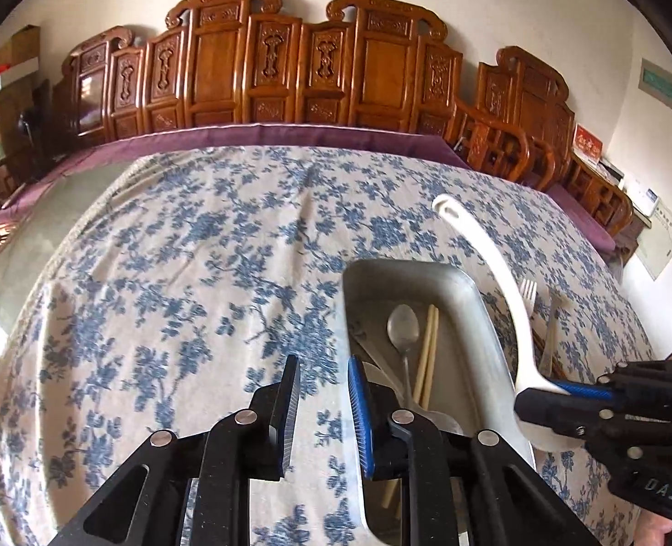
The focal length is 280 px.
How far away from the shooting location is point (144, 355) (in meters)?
0.20

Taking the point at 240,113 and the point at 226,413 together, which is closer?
the point at 226,413

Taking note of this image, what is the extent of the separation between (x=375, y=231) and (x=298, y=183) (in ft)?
0.49

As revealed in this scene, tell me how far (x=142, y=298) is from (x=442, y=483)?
293 millimetres

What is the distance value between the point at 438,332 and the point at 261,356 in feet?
0.54

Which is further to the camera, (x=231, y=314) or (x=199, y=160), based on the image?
(x=199, y=160)

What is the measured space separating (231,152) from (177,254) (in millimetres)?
301

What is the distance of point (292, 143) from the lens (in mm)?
849

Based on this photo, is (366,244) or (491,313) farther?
(366,244)

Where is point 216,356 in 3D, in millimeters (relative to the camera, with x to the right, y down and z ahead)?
(-99, 68, 211)

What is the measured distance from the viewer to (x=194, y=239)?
306 millimetres

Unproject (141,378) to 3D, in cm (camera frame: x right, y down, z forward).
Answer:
(-16.3, 8.6, 18.3)

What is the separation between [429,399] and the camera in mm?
204

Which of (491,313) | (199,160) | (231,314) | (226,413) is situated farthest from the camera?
(199,160)

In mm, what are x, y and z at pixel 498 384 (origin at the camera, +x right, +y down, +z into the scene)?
(126, 83, 179)

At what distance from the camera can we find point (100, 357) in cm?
18.5

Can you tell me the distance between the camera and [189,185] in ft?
1.31

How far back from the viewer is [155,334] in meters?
0.21

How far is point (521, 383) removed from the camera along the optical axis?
113 millimetres

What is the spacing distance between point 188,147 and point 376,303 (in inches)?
35.01

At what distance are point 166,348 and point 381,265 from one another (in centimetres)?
20.0

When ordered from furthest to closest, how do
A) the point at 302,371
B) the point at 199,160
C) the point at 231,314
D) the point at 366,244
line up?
the point at 199,160 → the point at 366,244 → the point at 231,314 → the point at 302,371

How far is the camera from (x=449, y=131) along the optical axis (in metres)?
1.07
